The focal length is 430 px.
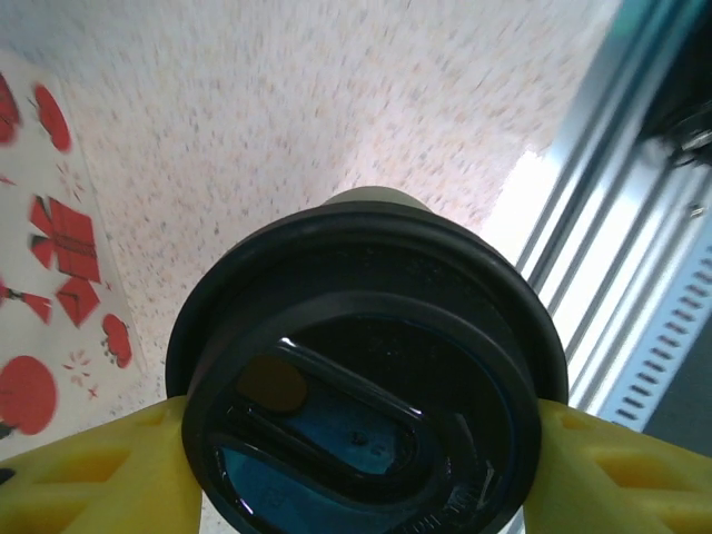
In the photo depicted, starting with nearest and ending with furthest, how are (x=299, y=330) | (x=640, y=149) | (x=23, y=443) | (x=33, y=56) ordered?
1. (x=299, y=330)
2. (x=23, y=443)
3. (x=33, y=56)
4. (x=640, y=149)

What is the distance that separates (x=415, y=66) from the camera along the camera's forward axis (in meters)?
0.294

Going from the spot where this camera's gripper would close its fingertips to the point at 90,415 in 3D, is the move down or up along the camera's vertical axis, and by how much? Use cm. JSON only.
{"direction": "down", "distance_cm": 5.0}

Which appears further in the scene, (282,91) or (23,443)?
(282,91)

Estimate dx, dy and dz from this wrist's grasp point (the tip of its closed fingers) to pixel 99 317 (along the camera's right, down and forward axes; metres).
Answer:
(-0.160, -0.003, 0.172)

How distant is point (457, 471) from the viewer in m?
0.082

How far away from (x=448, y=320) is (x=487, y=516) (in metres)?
0.044

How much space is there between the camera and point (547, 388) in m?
0.092

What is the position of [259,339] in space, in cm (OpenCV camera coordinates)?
(-1.6, 1.2, 7.1)

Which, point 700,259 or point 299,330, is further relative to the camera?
point 700,259

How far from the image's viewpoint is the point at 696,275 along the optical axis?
32.4 cm

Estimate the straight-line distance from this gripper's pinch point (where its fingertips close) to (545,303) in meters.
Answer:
0.268

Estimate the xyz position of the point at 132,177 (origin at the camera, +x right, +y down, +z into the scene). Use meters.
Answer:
(-0.153, -0.061, 0.295)

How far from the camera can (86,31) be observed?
0.280m

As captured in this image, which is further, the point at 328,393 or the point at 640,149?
the point at 640,149

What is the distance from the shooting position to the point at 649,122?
30.7cm

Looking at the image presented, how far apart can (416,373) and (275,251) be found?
34 millimetres

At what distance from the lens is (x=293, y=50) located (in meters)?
0.289

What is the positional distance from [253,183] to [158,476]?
0.250m

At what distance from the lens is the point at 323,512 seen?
3.38 inches

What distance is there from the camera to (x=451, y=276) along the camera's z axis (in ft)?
0.266

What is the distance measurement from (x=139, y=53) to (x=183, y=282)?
155 mm

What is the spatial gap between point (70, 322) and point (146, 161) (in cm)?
11.7

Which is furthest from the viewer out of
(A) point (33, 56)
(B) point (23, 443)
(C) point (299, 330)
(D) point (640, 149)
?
(D) point (640, 149)

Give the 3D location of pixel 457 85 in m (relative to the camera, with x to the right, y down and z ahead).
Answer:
(0.070, -0.125, 0.297)

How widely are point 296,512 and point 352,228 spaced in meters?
0.058

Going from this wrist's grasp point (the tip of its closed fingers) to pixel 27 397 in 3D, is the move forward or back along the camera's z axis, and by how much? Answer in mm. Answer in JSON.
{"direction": "forward", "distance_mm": 106}
